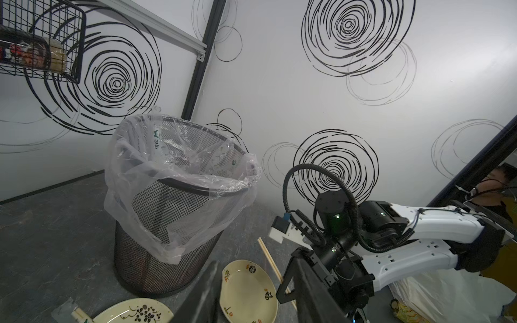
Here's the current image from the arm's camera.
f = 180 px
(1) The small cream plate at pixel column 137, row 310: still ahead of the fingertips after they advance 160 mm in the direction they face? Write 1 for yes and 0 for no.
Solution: 0
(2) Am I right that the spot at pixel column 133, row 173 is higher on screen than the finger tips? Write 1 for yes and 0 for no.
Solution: 1
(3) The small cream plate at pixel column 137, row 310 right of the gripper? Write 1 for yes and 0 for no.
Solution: 0
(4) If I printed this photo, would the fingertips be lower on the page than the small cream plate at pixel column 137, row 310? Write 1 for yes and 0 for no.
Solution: 0
